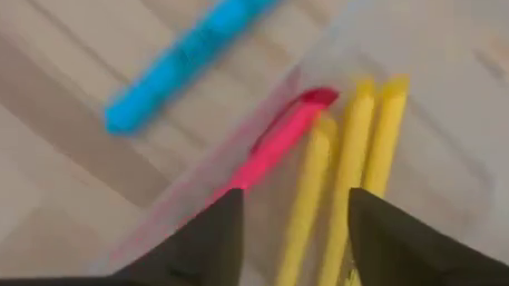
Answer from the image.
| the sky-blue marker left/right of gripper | left |
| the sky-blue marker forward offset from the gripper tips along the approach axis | 9.6 cm |
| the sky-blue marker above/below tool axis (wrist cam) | 3.9 cm up |
